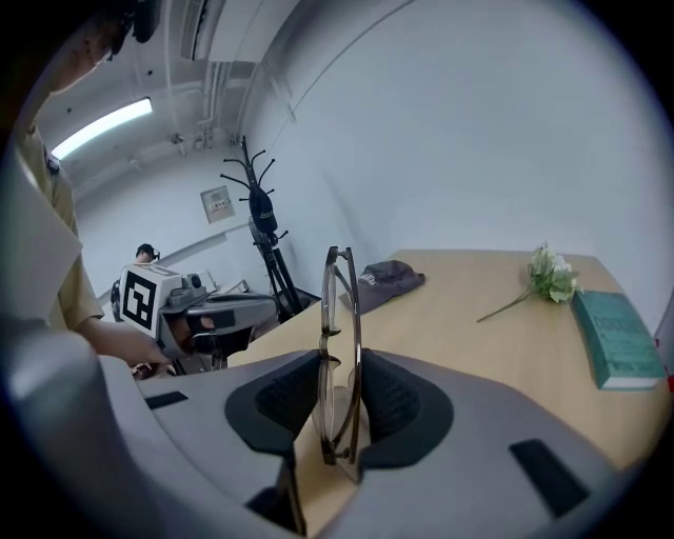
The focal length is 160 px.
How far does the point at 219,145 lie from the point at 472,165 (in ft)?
13.08

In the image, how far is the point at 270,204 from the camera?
3.036 ft

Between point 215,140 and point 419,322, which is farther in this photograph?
point 215,140

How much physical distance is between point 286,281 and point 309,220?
2.812 ft

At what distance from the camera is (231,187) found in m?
2.52

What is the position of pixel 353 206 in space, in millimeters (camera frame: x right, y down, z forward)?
(106, -480, 1185)

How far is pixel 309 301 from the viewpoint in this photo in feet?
8.03

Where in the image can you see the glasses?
(357, 317)

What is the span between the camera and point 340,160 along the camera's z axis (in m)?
1.07

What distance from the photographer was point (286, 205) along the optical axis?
6.656 feet

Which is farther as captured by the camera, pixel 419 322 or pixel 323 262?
pixel 323 262

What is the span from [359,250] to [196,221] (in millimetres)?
2933

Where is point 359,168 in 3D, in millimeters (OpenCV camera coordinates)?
(138, -690, 992)

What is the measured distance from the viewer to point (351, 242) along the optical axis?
54.22 inches

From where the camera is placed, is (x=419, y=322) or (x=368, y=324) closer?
(x=419, y=322)

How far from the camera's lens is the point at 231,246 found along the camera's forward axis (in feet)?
8.72

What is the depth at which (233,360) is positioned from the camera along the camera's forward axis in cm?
40.6

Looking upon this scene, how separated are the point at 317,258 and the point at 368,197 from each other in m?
1.09
